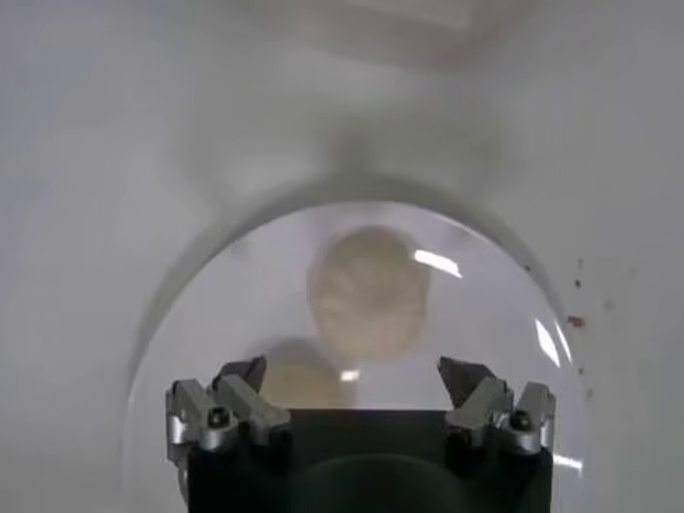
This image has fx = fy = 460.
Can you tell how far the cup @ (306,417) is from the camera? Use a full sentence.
I can't spot any cup.
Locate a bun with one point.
(365,294)
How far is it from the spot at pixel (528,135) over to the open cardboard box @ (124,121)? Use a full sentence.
I'd need a view that shows the open cardboard box, and this one doesn't.
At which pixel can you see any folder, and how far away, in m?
I can't see the folder here.
